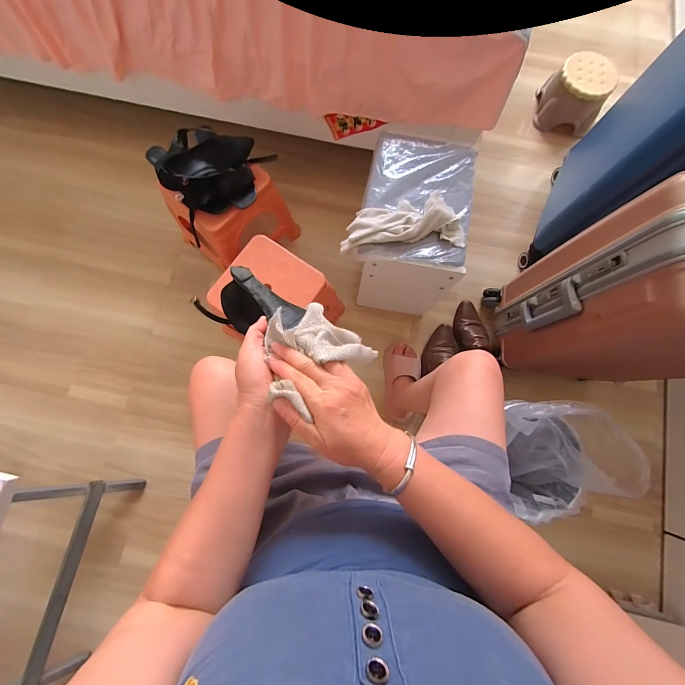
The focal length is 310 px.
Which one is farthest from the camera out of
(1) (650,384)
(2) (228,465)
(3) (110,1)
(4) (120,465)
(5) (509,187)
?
(5) (509,187)

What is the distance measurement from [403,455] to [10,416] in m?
1.381

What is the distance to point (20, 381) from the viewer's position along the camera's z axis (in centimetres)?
104.2

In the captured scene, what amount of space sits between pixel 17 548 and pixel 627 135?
212.2cm

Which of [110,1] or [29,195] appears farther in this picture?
[29,195]

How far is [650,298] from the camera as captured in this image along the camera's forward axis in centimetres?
46.8

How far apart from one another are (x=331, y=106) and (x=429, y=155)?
0.354 metres

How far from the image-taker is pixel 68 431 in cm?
110.0

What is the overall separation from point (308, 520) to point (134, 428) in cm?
89.9

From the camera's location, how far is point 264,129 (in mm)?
1011

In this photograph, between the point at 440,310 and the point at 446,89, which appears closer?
the point at 446,89

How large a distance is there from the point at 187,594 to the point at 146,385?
907mm

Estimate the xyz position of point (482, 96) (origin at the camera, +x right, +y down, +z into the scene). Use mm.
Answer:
(339, -593, 741)

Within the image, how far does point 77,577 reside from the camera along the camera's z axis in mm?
786

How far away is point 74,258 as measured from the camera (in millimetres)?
1110

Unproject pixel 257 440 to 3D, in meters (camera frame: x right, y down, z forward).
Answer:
(-0.079, 0.091, 0.286)

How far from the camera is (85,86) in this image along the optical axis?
939 mm

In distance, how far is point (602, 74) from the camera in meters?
1.113

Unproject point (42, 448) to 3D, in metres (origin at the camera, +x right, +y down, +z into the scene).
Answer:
(-1.038, 0.366, 1.062)

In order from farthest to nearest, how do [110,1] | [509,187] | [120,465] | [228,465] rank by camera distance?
1. [509,187]
2. [120,465]
3. [110,1]
4. [228,465]

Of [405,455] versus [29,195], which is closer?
[405,455]

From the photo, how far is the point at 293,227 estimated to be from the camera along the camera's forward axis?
1.033m

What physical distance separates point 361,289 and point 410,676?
91.0 cm
